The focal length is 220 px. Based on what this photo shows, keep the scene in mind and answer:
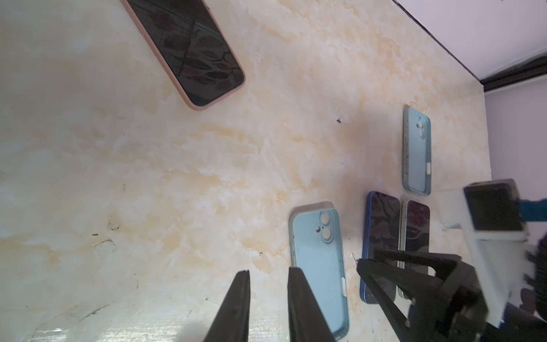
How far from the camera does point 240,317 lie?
7.0 cm

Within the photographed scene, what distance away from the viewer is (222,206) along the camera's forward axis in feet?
0.77

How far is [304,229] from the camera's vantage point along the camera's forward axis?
282 mm

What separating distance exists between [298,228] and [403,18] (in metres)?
0.47

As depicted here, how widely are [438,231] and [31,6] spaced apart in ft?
2.05

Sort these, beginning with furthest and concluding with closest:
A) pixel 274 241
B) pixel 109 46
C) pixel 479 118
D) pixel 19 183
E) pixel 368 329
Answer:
pixel 479 118, pixel 368 329, pixel 274 241, pixel 109 46, pixel 19 183

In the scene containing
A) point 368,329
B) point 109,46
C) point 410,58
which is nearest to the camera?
point 109,46

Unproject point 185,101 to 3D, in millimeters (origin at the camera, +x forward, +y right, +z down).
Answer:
(221, -90, -67)

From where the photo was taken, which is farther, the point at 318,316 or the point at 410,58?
the point at 410,58

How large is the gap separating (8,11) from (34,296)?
0.20 metres

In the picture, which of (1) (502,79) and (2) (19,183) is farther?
(1) (502,79)

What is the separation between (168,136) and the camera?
0.21m

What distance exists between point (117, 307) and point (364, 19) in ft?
1.66

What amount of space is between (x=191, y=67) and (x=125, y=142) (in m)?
0.09

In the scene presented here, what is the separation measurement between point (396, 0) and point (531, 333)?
0.58 metres

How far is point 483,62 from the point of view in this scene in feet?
2.13

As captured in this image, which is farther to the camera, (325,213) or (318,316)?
(325,213)

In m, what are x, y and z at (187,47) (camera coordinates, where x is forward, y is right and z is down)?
(0.218, -0.089, -0.119)

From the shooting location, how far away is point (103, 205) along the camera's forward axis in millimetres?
182

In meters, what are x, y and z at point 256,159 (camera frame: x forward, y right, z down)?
(0.258, -0.020, -0.013)

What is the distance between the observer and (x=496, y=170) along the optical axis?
0.67m

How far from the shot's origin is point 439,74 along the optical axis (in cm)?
51.6

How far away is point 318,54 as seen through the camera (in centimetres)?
32.3
